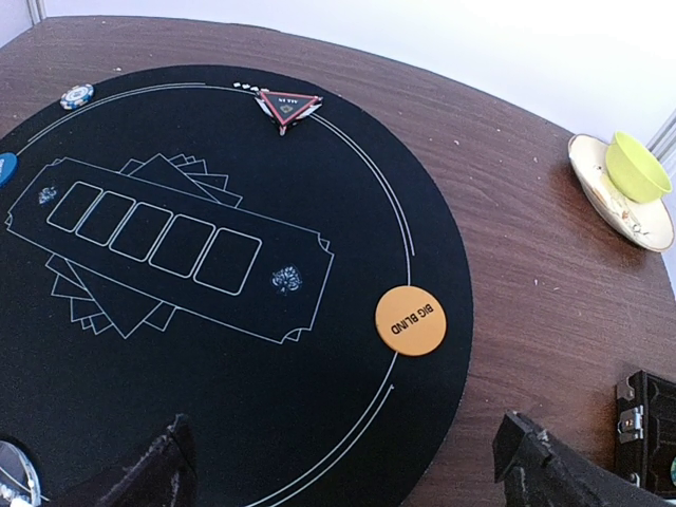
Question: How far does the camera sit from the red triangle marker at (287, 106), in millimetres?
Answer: 320

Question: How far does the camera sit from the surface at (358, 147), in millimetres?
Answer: 319

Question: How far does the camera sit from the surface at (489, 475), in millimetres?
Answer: 181

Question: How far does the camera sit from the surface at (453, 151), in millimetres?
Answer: 351

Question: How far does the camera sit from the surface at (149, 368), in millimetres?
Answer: 180

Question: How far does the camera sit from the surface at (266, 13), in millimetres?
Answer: 434

